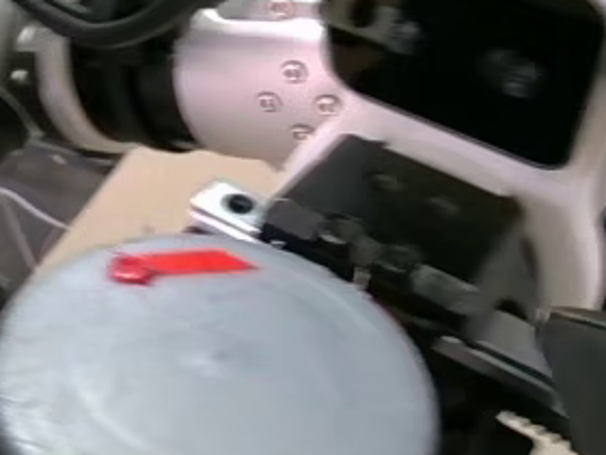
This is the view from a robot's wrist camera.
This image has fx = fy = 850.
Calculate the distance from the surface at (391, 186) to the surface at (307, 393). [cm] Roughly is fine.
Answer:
6 centimeters.
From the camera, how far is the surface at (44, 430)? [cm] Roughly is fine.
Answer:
8 centimeters.
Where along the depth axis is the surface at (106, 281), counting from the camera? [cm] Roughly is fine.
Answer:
9 centimeters.
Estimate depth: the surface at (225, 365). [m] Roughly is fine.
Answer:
0.09 meters.
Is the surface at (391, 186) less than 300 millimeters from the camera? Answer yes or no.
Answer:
Yes.
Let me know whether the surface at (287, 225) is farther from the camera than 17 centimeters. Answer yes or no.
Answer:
No.
